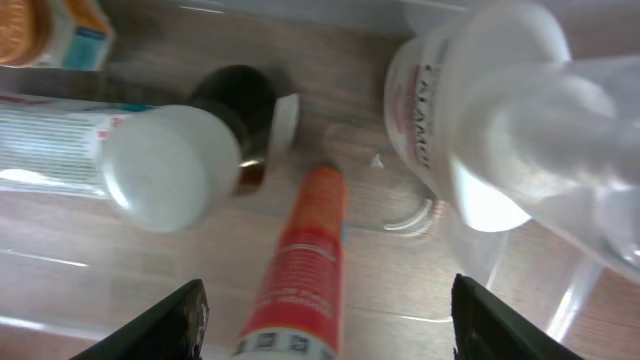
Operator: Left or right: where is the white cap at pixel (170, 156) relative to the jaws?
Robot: Left.
